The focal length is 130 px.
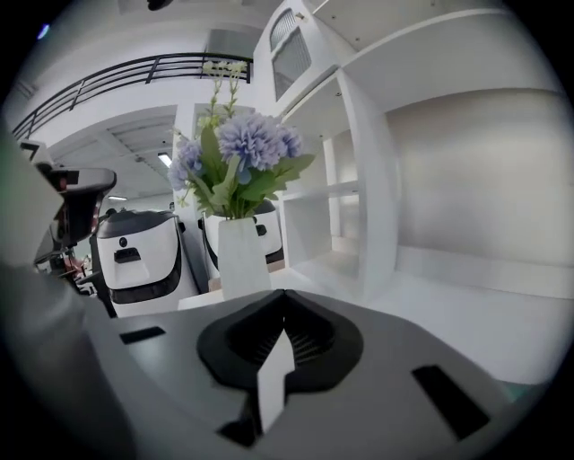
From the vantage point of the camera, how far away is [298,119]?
0.35 metres

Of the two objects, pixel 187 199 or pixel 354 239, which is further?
pixel 187 199

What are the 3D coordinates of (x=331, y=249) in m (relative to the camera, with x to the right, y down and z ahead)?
(0.198, 0.098, 0.576)

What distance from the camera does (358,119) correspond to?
7.47 inches

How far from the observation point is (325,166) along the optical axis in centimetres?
51.3

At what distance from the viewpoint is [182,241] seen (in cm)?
93.0

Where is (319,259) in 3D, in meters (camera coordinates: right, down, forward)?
(0.130, 0.125, 0.512)

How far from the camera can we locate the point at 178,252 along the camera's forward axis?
77.2 centimetres

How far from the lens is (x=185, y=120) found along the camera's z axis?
1.06 metres

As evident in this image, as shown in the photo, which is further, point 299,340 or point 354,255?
point 354,255

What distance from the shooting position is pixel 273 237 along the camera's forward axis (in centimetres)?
96.5

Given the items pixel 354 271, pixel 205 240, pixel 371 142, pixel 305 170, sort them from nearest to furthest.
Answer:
pixel 371 142 → pixel 354 271 → pixel 305 170 → pixel 205 240

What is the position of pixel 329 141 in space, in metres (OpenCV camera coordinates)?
(0.185, -0.367, 0.511)

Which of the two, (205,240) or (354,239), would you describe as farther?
(205,240)

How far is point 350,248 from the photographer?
51.9 centimetres

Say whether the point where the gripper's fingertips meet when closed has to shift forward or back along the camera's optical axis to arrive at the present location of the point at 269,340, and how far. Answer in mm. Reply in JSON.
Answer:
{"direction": "back", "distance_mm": 23}

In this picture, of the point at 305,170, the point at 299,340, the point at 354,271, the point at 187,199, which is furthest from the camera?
the point at 187,199

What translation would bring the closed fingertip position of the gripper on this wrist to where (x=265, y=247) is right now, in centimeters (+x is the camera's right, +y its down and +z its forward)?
(-14.0, 8.8, 81.2)

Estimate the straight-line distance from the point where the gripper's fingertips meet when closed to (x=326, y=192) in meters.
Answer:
0.26

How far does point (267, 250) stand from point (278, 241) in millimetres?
115

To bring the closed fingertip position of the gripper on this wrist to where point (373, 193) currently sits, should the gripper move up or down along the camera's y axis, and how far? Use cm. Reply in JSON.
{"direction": "up", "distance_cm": 11.3}

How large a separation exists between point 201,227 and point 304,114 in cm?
116.1

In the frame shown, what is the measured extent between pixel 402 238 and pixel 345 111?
0.42m

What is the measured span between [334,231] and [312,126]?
44.1 centimetres

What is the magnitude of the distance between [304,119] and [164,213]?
947 mm

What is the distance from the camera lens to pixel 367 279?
22.3cm

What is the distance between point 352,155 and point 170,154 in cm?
327.7
